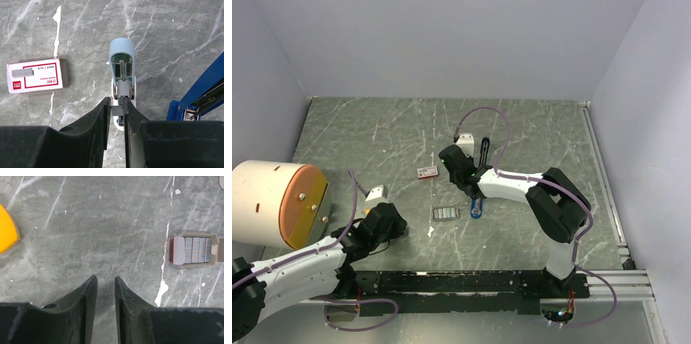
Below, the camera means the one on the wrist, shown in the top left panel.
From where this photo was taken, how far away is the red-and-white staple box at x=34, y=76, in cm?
roughly 18.2 cm
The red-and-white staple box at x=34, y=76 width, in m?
roughly 0.038 m
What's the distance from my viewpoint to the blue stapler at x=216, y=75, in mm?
roughly 110 mm
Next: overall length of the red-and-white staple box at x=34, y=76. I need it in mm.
roughly 72 mm
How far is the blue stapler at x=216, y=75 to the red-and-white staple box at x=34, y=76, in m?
roughly 0.189 m
